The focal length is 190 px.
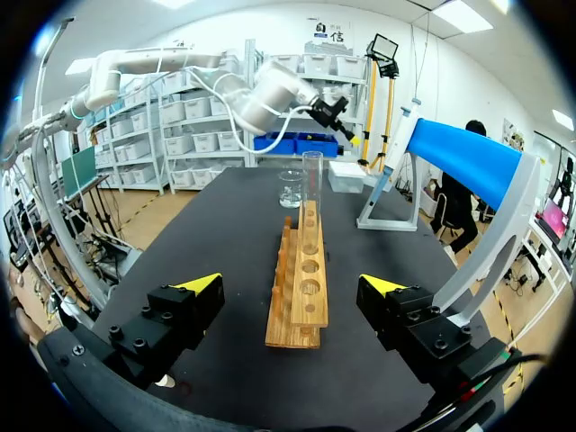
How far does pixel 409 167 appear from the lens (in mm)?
2250

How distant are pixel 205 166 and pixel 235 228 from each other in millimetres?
2069

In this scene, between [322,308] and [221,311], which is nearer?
[322,308]

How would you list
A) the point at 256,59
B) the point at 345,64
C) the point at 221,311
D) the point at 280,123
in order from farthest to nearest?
the point at 280,123
the point at 256,59
the point at 345,64
the point at 221,311

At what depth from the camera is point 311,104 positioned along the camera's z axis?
0.49 metres

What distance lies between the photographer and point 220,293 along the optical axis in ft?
0.32

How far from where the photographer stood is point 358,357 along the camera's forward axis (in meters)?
0.18

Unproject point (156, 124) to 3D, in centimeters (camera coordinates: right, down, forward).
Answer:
(-186.3, -118.4, 192.1)

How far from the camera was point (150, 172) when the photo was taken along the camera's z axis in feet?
7.76

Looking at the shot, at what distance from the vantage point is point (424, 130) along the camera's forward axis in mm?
240

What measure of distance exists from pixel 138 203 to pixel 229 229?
2588 millimetres

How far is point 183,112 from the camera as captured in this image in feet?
5.65

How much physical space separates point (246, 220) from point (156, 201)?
237.5cm

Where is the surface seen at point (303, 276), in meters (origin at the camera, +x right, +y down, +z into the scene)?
(0.013, 0.073, 0.200)

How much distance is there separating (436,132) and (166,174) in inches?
117.72

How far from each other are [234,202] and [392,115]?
238.4 cm

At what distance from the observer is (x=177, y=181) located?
2132mm

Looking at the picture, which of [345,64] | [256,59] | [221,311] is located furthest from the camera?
[256,59]

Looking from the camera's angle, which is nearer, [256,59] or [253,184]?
[253,184]

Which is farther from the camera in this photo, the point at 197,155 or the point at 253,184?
the point at 197,155

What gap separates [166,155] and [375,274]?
2.55 m

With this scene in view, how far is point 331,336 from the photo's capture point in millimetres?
210

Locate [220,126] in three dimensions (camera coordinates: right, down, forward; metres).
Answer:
(-0.941, -1.122, 2.231)
